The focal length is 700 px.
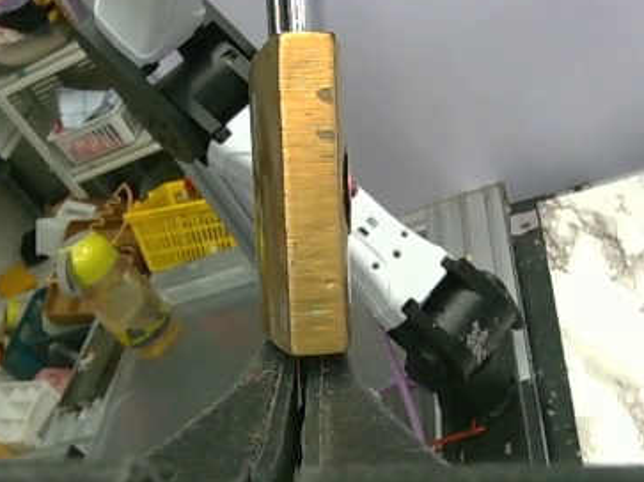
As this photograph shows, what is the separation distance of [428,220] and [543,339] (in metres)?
0.236

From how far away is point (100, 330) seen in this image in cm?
95.4

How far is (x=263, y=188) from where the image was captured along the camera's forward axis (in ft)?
0.409

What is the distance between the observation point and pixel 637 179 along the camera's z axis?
0.715 metres

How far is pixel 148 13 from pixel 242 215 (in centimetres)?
39.7

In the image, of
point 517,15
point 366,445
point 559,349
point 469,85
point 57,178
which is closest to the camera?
point 366,445

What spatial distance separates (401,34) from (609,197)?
0.892 ft

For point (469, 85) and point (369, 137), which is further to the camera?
point (369, 137)

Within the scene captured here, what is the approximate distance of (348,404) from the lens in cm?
9.8

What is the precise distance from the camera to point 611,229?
0.682 meters

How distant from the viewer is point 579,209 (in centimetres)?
72.2

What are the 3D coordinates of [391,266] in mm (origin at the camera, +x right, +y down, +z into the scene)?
(51, 19, 511)

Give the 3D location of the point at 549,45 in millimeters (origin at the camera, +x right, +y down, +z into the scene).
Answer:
(226, -195, 688)

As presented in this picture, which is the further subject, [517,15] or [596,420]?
[517,15]

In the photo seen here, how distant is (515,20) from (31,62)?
78.70 inches

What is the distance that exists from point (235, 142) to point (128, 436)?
0.431 meters

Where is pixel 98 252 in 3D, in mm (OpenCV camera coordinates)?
(-248, 13, 780)

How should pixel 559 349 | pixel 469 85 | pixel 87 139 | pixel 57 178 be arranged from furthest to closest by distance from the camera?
1. pixel 57 178
2. pixel 87 139
3. pixel 469 85
4. pixel 559 349

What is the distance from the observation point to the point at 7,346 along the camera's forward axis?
2.259m

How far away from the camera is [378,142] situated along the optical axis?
0.786 meters

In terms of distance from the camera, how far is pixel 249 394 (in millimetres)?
103

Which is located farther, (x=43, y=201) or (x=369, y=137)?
(x=43, y=201)

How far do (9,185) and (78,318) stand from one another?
2.942 ft
